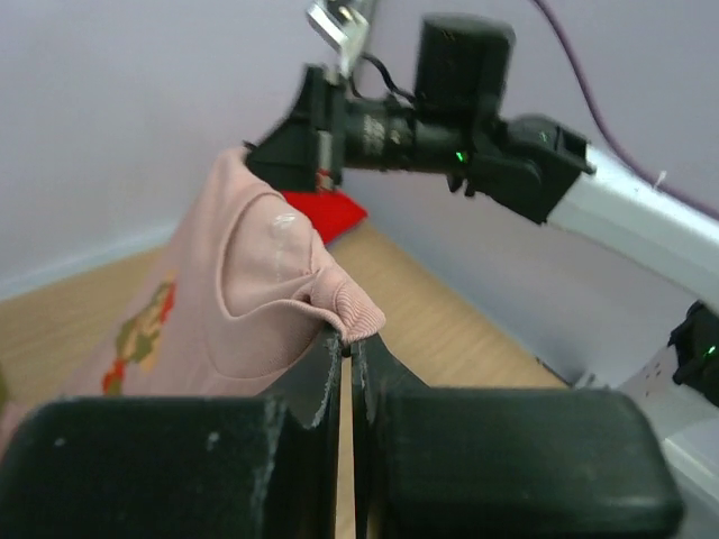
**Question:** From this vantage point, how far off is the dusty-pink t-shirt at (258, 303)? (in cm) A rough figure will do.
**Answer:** about 18 cm

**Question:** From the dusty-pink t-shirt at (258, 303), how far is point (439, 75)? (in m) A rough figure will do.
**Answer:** about 0.22 m

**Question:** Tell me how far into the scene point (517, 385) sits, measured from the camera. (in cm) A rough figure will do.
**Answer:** about 75 cm

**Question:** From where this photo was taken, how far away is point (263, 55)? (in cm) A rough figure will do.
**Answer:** about 78 cm

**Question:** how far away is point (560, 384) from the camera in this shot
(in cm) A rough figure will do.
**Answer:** about 78 cm

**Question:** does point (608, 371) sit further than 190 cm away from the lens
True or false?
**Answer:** false

